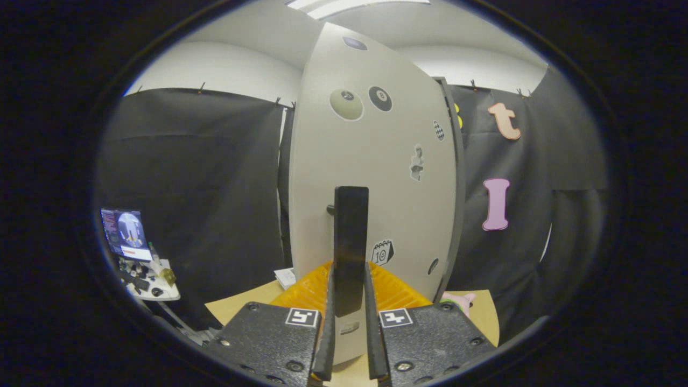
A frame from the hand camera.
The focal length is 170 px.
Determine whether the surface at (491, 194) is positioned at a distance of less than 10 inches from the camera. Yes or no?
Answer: No.
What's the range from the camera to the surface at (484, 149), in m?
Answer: Depth: 0.669 metres.
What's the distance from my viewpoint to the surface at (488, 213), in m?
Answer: Approximately 0.659 metres.
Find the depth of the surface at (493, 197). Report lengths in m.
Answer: Estimated at 0.645 metres.
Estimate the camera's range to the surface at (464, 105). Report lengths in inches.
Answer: The depth is 27.6 inches.
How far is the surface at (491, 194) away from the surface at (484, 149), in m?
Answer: roughly 0.281 metres
